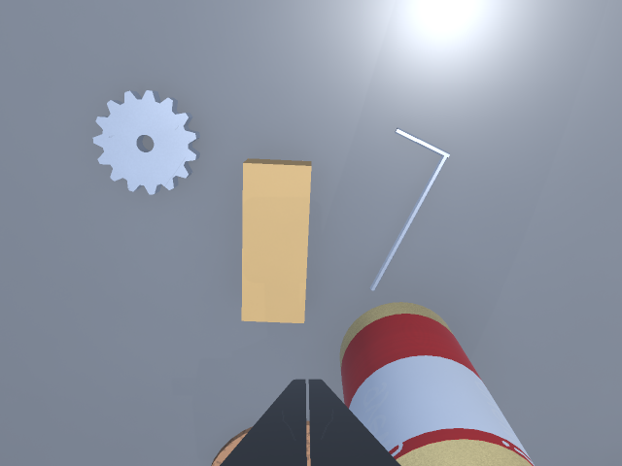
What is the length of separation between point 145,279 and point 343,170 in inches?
4.75

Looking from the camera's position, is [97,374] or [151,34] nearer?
[151,34]

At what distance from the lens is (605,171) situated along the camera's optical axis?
24.6 cm

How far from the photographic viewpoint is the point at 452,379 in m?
0.192

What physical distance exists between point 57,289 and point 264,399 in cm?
12.9

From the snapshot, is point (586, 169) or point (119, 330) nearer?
point (586, 169)

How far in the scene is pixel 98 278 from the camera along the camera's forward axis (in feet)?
0.853

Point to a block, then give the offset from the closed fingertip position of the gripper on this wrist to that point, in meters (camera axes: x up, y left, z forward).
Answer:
(275, 240), offset (0.045, 0.016, 0.080)

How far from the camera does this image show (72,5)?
0.225 metres

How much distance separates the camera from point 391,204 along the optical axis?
250 millimetres

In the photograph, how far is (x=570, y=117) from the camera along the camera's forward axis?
9.39 inches

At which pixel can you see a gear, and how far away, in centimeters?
(132, 149), 23.3 centimeters

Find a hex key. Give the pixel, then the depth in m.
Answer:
(419, 202), 0.247 m

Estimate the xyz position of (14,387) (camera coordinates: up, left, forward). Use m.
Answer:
(-0.089, 0.170, 0.277)

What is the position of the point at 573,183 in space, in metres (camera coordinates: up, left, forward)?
(0.025, -0.134, 0.247)

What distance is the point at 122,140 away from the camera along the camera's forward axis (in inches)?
9.14

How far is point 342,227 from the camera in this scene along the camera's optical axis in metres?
0.253

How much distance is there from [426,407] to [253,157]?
14.1 cm

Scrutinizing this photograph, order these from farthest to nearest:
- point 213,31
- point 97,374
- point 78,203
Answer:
point 97,374 > point 78,203 > point 213,31

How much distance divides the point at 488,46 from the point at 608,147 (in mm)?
80
